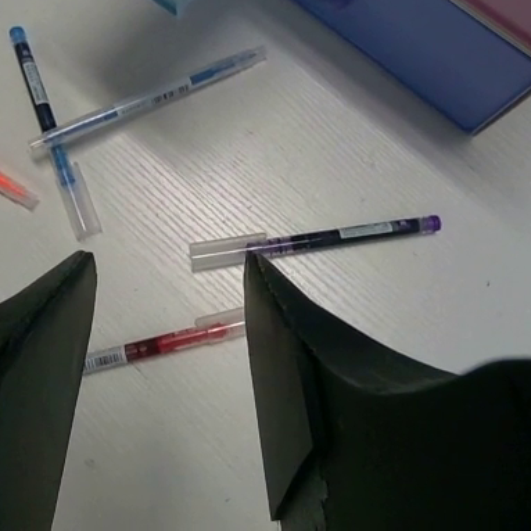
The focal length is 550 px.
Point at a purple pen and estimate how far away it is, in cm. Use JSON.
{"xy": [226, 253], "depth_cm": 30.2}
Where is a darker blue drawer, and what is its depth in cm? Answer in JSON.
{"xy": [423, 39], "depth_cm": 29.1}
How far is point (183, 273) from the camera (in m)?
0.302
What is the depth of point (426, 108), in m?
0.328
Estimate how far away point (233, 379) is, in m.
0.286
